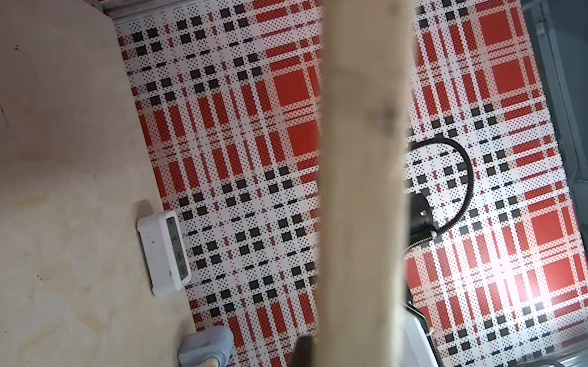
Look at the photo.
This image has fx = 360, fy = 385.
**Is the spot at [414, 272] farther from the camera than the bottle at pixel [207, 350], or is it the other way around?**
The spot at [414, 272]

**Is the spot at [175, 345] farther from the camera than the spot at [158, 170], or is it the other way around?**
The spot at [158, 170]

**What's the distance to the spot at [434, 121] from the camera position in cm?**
81cm

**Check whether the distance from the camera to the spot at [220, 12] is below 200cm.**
Yep

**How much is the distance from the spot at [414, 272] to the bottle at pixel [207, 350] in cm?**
47cm

